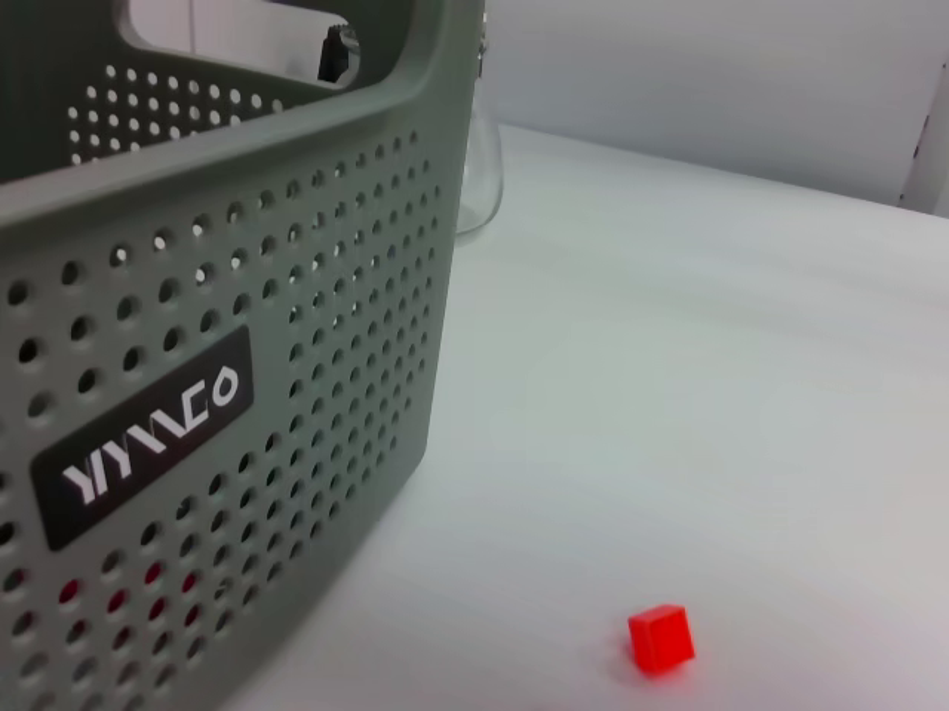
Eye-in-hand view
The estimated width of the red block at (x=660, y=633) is 0.018 m.
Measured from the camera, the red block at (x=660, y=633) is 0.274 m away.
